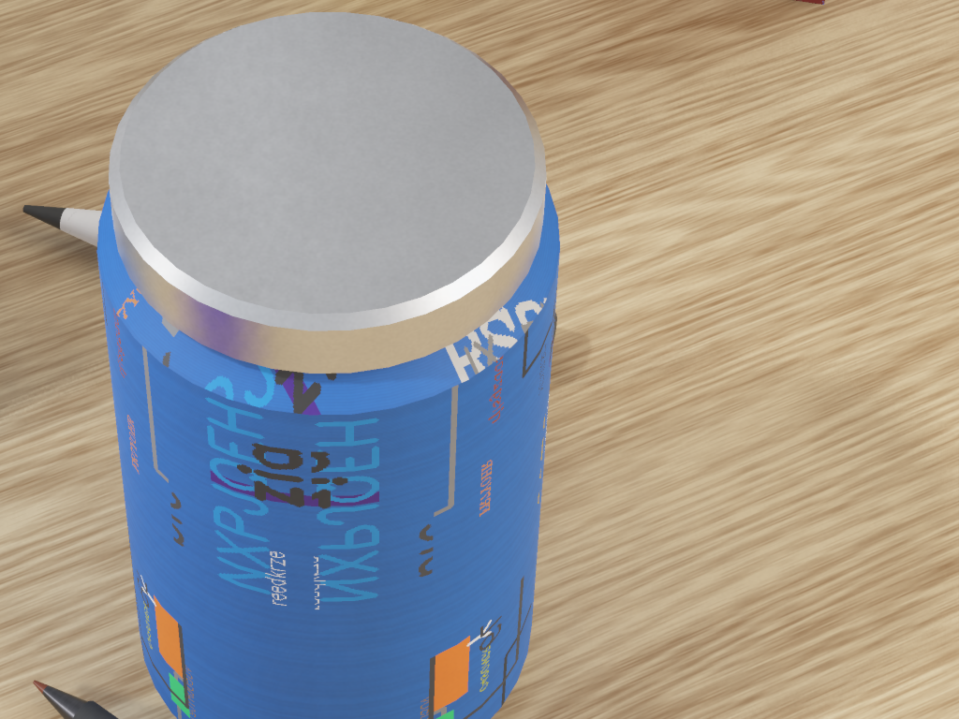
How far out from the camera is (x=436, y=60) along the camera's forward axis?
0.507 m

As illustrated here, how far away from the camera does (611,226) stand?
26.69 inches

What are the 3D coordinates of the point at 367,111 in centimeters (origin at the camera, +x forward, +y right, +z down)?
(49.9, -1.9, -4.3)

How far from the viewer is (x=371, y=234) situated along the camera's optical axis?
0.480 m

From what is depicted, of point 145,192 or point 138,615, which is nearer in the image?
point 145,192

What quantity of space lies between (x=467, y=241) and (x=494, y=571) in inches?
3.37

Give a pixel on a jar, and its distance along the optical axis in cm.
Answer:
[331,370], 47.7 cm

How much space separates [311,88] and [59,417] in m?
0.161

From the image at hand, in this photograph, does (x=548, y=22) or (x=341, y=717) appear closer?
(x=341, y=717)

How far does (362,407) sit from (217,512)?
4.4 cm

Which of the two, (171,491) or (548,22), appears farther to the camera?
(548,22)

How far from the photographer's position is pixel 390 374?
0.482 metres

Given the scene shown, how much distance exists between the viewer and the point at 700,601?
61.0 cm

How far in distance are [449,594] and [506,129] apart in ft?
0.300

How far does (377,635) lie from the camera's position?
0.534 metres

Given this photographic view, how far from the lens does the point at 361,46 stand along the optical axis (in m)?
0.509

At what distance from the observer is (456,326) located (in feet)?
1.574

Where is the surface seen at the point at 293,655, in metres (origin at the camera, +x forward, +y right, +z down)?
(0.538, -0.035, 0.055)
